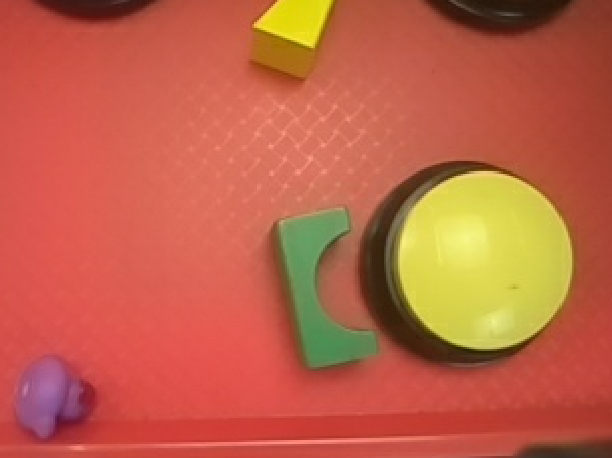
Which object lies further away from the lens, pixel x=384, y=344 or pixel x=29, y=412?

Pixel x=384, y=344

camera to pixel x=124, y=243 distance pls
In cm, please.

Approximately 28.7 cm

How much distance separates the camera from pixel x=57, y=59 in cm?

Approximately 29.9 cm

distance camera pixel x=182, y=341
In cm, please.

Approximately 28.2 cm

Say the depth of pixel x=499, y=220. In cm, please.

Approximately 27.3 cm

What's the depth of pixel x=229, y=325 in this frame in cm?

Approximately 28.6 cm

I need the actual distance from pixel x=384, y=344 to pixel x=229, y=325, not the on-screen one. In cm, please.

Approximately 6.8 cm

